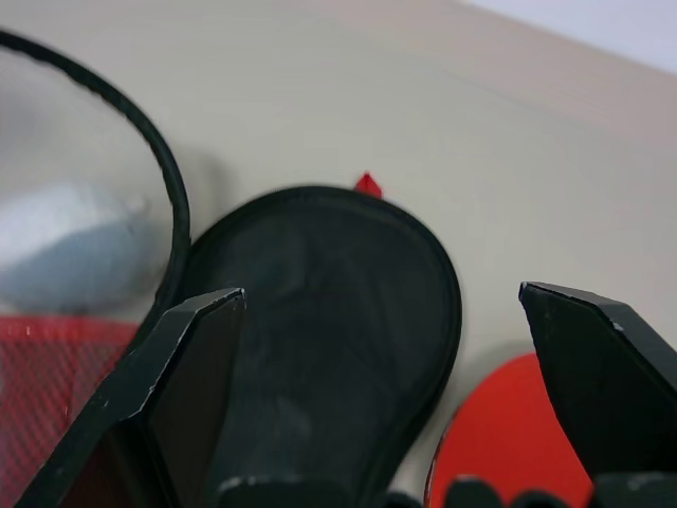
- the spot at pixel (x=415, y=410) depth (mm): 246
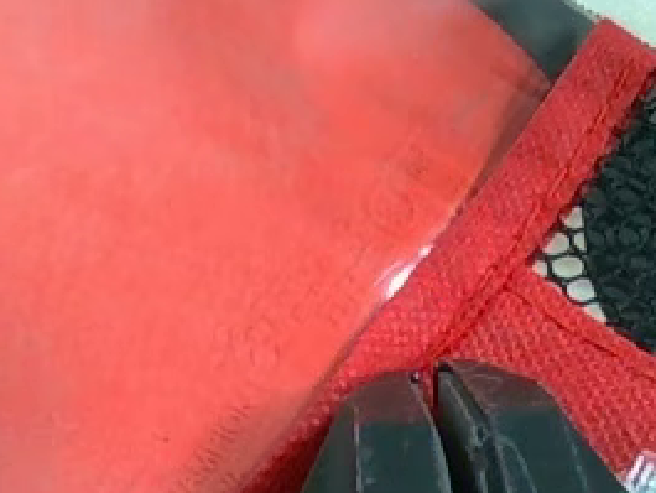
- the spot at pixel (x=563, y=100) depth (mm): 135
